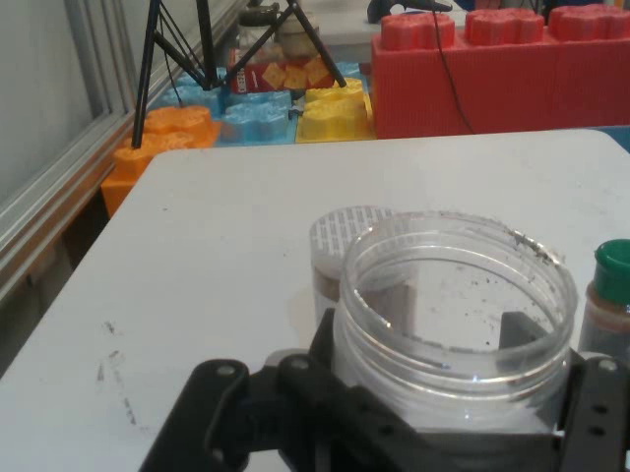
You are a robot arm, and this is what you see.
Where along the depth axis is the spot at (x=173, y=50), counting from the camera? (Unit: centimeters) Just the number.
94.5
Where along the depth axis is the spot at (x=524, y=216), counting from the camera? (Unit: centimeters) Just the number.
57.7
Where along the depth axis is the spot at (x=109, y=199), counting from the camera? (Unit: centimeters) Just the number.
88.0
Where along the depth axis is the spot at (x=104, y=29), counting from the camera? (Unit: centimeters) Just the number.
96.9
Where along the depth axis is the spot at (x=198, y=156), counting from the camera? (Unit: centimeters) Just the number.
73.6
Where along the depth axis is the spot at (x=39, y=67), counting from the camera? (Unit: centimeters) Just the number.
86.7
